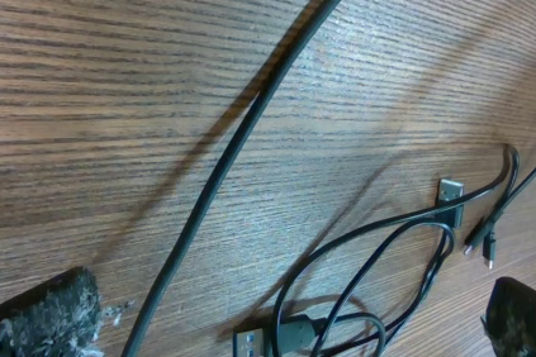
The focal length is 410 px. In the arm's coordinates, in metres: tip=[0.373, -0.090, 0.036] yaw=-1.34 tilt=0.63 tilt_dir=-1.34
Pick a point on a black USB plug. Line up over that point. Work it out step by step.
Black USB plug: pixel (260, 341)
Where the gripper would land: (203, 196)
Offset right in the image ≈ 0.021 m
Offset up in the image ≈ -0.086 m
Image right, in the arm's axes = (cos(yaw), sin(yaw)) = (cos(-1.34), sin(-1.34)) = (0.229, -0.973)
Image up, in the arm's axes = (-sin(yaw), cos(yaw)) = (0.973, 0.229)
Move = offset right * image right + offset up * image up = 0.021 * (0.229, -0.973) + (-0.086) * (0.973, 0.229) = (-0.079, -0.040) m
Goal = tip + move = (0.373, -0.090) + (-0.079, -0.040) = (0.294, -0.130) m
Distance to move = sqrt((-0.079)^2 + (-0.040)^2) = 0.089 m
Lined up before the move (within 0.02 m)? 0.089 >= 0.02, so no
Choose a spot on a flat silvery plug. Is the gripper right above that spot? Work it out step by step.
Flat silvery plug: pixel (449, 187)
Where the gripper would land: (203, 196)
Offset right in the image ≈ 0.147 m
Offset up in the image ≈ -0.050 m (as if seen from straight overhead; perspective puts the point's pixel above the landing spot)
Image right, in the arm's axes = (cos(yaw), sin(yaw)) = (cos(-1.34), sin(-1.34)) = (0.229, -0.973)
Image up, in the arm's axes = (-sin(yaw), cos(yaw)) = (0.973, 0.229)
Move = offset right * image right + offset up * image up = 0.147 * (0.229, -0.973) + (-0.050) * (0.973, 0.229) = (-0.015, -0.154) m
Goal = tip + move = (0.373, -0.090) + (-0.015, -0.154) = (0.358, -0.244) m
Distance to move = sqrt((-0.015)^2 + (-0.154)^2) = 0.155 m
Lined up (within 0.02 m)? 0.155 >= 0.02, so no
